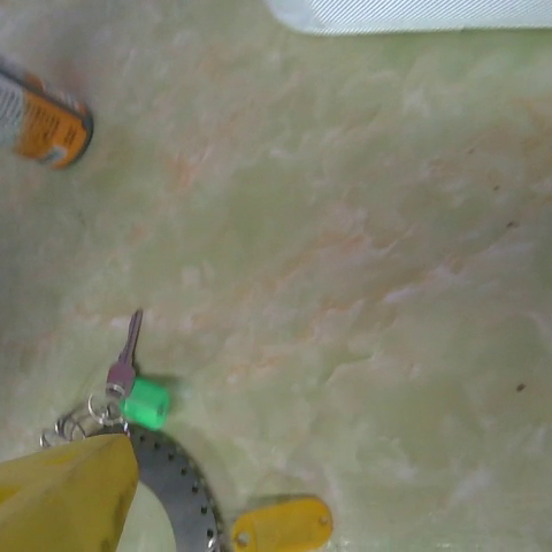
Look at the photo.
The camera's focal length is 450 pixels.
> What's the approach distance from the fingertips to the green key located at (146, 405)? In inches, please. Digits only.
4.8
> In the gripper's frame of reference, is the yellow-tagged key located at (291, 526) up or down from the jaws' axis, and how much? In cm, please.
down: 12.0
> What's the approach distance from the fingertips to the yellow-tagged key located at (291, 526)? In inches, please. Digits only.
2.8
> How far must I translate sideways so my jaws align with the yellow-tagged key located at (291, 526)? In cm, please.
left: 2.6
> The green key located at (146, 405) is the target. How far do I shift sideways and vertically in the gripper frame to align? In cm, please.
left: 10.9 / down: 9.4
